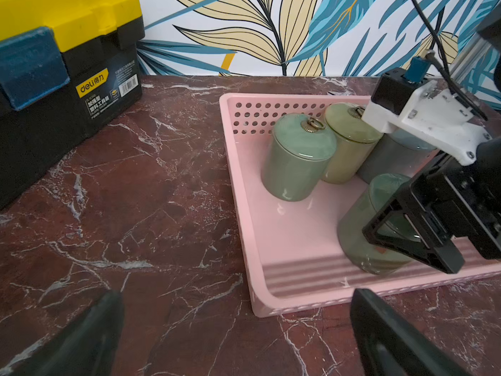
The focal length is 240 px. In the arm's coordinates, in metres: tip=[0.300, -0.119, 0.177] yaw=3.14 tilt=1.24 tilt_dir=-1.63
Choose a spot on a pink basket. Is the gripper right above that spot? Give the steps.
Pink basket: at (302, 275)
Going straight down, the gripper lands at: (206, 361)
Error right in the picture ≈ 0.102 m
Error up in the picture ≈ 0.074 m
Picture right, in the arm's axes = (cos(yaw), sin(yaw)) = (cos(3.14), sin(3.14)) = (-1.000, 0.002)
Picture up, in the arm's axes = (-sin(yaw), cos(yaw)) = (-0.002, -1.000)
Move = error right * picture right + error up * picture up = 0.102 * (-1.000, 0.002) + 0.074 * (-0.002, -1.000) = (-0.102, -0.074) m
Target = tip + move = (0.300, -0.119) + (-0.102, -0.074) = (0.198, -0.193) m
Length of the move = sqrt((-0.102)^2 + (-0.074)^2) = 0.126 m
Lined up (within 0.02 m)? 0.126 >= 0.02, so no
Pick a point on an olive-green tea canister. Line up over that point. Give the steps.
Olive-green tea canister: at (304, 142)
Going straight down, the gripper lands at: (206, 361)
Error right in the picture ≈ 0.092 m
Error up in the picture ≈ 0.180 m
Picture right, in the arm's axes = (cos(yaw), sin(yaw)) = (cos(3.14), sin(3.14)) = (-1.000, 0.002)
Picture up, in the arm's axes = (-sin(yaw), cos(yaw)) = (-0.002, -1.000)
Move = error right * picture right + error up * picture up = 0.092 * (-1.000, 0.002) + 0.180 * (-0.002, -1.000) = (-0.092, -0.180) m
Target = tip + move = (0.300, -0.119) + (-0.092, -0.180) = (0.208, -0.299) m
Length of the move = sqrt((-0.092)^2 + (-0.180)^2) = 0.202 m
Lined up before the move (within 0.02 m)? 0.202 >= 0.02, so no
